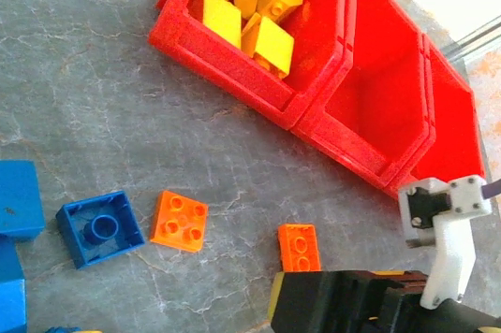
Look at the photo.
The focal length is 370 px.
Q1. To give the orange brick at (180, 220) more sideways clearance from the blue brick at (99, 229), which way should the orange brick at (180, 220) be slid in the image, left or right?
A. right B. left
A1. A

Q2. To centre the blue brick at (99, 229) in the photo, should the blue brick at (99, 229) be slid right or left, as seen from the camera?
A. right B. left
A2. A

